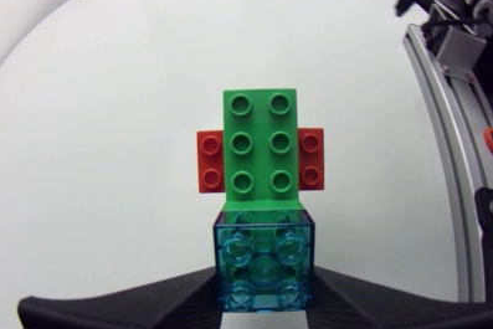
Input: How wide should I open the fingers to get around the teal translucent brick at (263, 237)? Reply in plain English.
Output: My estimate is 3.1 cm.
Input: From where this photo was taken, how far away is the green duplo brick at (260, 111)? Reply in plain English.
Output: The green duplo brick at (260, 111) sits about 11.4 cm away.
